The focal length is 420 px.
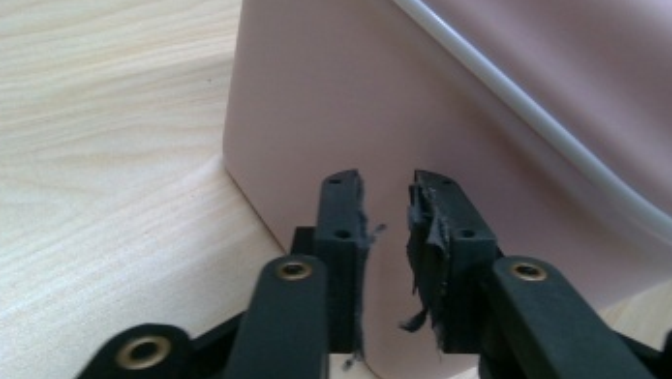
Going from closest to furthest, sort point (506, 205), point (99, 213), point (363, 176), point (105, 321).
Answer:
point (506, 205) → point (363, 176) → point (105, 321) → point (99, 213)

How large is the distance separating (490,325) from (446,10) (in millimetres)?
59

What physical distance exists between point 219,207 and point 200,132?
4.7 centimetres

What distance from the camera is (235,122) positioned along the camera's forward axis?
7.19 inches

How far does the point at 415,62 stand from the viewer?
0.089m

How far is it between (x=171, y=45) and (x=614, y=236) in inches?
9.82

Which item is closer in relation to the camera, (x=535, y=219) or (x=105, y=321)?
(x=535, y=219)

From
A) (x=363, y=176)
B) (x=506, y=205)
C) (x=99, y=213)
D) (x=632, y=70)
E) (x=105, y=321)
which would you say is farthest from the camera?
(x=99, y=213)

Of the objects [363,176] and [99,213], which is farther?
[99,213]

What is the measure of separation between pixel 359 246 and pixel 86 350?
4.75 inches

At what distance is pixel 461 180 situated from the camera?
0.092 metres

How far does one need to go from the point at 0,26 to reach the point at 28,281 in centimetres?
14.7

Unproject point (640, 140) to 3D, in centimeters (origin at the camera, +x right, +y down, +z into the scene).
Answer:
(4.9, -0.8, 6.5)

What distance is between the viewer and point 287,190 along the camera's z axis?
17.3 cm

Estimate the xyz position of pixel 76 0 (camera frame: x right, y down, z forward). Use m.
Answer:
(-0.151, -0.111, 0.248)

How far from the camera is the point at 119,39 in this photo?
0.240 meters

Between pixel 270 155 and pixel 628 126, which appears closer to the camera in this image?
pixel 628 126

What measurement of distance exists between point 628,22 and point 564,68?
0.011m

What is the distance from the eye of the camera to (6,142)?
7.18 inches

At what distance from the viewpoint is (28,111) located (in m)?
0.195

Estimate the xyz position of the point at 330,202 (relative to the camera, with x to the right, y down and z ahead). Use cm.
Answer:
(-0.1, 0.3, 9.0)

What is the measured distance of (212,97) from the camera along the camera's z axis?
0.773ft

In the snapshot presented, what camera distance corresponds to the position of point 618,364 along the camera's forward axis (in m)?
0.051
